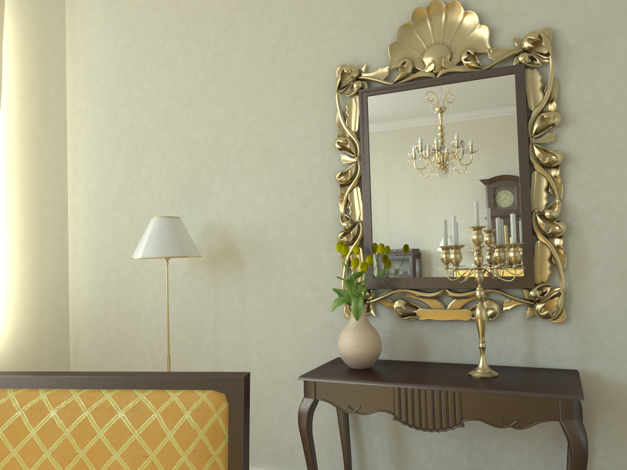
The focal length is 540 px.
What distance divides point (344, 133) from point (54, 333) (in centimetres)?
242

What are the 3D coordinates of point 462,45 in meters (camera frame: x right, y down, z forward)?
(0.74, -0.94, 2.68)

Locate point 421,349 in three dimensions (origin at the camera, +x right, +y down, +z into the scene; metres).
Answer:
(0.55, 0.58, 2.75)

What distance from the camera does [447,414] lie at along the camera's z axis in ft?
7.12

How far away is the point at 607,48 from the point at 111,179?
295 cm

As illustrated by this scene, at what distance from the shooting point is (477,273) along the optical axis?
7.74 feet

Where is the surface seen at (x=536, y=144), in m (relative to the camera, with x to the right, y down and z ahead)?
(1.03, -0.42, 2.52)

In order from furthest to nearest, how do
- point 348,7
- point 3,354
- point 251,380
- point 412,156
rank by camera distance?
point 3,354 > point 251,380 > point 348,7 > point 412,156

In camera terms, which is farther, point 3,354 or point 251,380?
point 3,354

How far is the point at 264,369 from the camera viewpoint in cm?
311

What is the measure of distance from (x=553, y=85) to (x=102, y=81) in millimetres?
2804

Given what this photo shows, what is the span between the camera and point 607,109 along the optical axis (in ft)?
7.99

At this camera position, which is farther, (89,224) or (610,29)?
(89,224)

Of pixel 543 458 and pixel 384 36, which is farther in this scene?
pixel 384 36

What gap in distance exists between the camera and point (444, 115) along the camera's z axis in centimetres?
268

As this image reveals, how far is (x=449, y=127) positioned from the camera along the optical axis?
267 centimetres

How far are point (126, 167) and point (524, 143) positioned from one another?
2.44 meters

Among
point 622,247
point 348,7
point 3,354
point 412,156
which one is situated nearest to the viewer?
point 622,247

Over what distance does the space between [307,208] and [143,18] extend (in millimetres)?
1735

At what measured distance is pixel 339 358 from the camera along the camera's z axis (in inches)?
111

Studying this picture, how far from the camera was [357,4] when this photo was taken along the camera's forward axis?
9.62ft

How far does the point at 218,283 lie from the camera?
325cm

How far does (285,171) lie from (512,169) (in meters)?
1.22
